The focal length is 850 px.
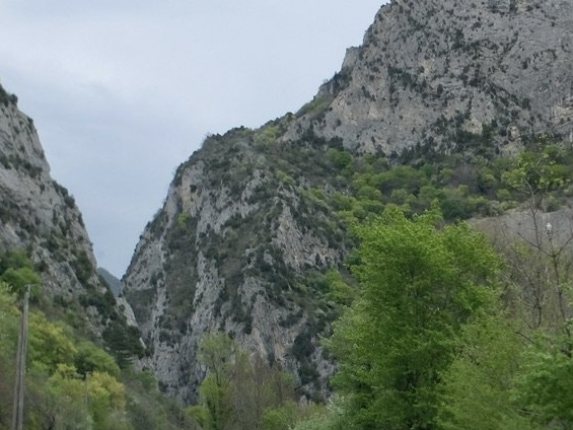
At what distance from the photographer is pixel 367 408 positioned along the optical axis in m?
29.7

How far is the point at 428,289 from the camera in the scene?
28.0 metres

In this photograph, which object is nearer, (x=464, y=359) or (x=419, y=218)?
(x=464, y=359)

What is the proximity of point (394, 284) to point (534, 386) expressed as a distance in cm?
1113

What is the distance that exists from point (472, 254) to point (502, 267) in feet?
5.07

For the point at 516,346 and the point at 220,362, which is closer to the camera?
the point at 516,346

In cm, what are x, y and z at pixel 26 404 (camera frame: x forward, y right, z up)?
(3825, -1192, -872)

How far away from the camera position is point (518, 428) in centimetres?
1829

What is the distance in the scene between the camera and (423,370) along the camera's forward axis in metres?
27.3

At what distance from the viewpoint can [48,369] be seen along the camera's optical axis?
193ft

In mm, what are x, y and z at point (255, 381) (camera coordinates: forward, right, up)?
(64841, -2434, -12604)

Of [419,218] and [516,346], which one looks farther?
[419,218]

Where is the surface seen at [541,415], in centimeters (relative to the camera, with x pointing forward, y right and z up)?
(1725, 485, -386)

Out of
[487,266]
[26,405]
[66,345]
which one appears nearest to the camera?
[487,266]

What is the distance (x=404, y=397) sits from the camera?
90.6 feet

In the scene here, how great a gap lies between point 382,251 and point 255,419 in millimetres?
39089

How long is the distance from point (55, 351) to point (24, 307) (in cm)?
3322

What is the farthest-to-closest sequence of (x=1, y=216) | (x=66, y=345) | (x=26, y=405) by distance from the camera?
(x=1, y=216)
(x=66, y=345)
(x=26, y=405)

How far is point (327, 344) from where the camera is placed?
34110 mm

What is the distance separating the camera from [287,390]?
2672 inches

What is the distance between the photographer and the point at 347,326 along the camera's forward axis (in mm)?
31338

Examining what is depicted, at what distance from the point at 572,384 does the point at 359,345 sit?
12079mm

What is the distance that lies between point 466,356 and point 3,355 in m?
20.3
